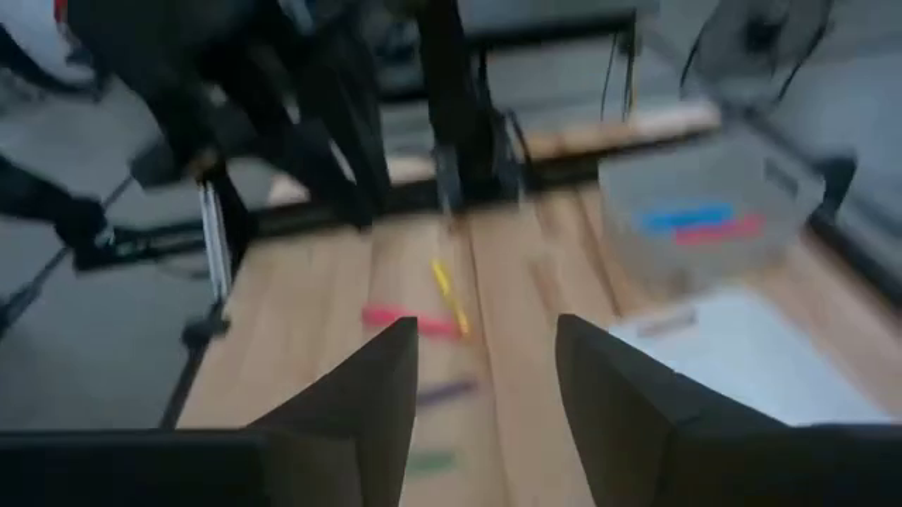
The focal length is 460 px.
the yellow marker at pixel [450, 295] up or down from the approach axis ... down
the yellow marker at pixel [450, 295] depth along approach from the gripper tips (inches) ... 15.6
